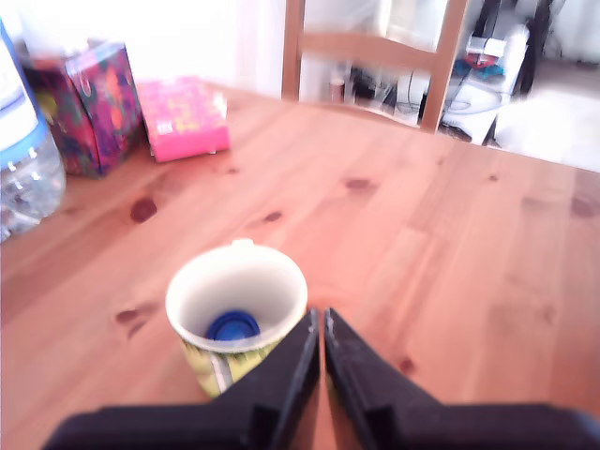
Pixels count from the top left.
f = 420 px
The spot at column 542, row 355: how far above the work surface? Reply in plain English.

It's 0 mm up.

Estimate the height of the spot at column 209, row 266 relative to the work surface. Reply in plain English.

Its height is 73 mm.

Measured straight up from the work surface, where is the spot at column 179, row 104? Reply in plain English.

Its height is 37 mm.

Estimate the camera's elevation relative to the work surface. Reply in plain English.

It's 270 mm up.

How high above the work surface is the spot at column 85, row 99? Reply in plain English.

Its height is 89 mm.

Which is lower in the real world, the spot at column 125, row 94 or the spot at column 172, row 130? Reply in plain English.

It's the spot at column 172, row 130.

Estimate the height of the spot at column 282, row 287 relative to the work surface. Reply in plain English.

It's 59 mm up.

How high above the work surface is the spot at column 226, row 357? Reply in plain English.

Its height is 71 mm.

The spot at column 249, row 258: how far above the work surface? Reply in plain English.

Its height is 70 mm.

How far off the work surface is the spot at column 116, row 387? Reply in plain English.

Its height is 0 mm.

